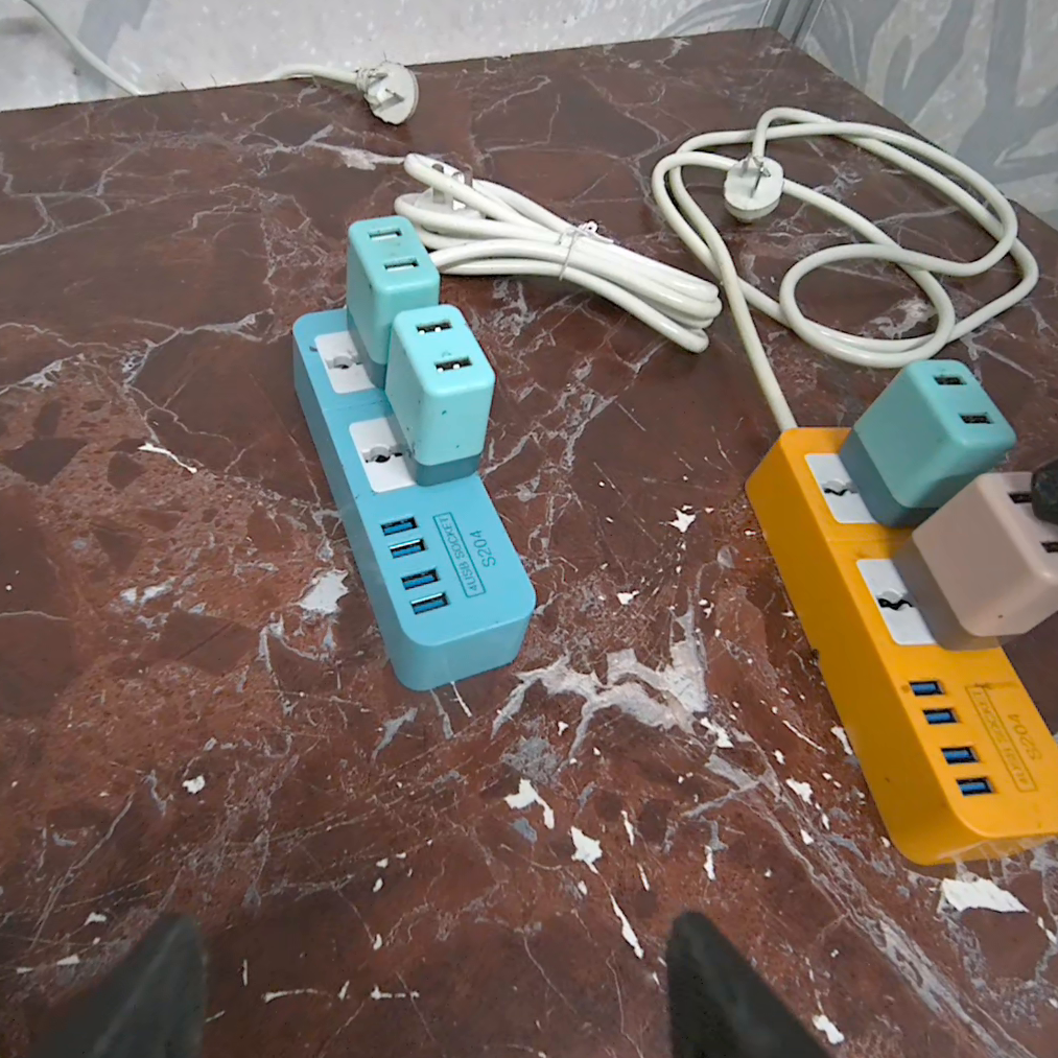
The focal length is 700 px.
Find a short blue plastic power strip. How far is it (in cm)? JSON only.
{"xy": [427, 534], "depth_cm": 25.1}
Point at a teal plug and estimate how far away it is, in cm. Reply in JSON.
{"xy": [441, 381], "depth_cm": 22.9}
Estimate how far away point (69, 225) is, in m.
0.372
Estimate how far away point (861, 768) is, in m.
0.255
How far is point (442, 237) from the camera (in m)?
0.370
